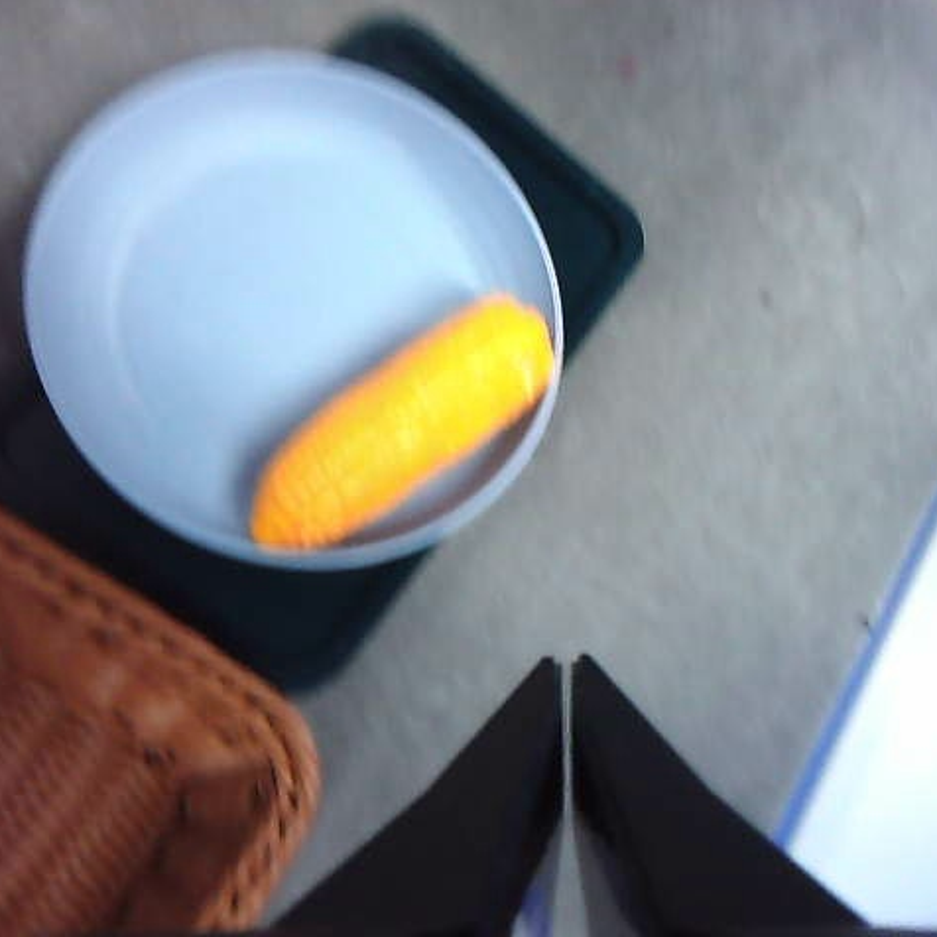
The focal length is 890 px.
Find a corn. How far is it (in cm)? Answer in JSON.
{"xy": [406, 422], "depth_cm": 34.2}
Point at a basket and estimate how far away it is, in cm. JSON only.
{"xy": [101, 780], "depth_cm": 31.7}
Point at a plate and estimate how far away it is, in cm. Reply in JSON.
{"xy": [219, 231], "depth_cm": 37.9}
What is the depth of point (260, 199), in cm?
38.7
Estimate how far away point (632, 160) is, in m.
0.453
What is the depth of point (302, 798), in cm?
28.7
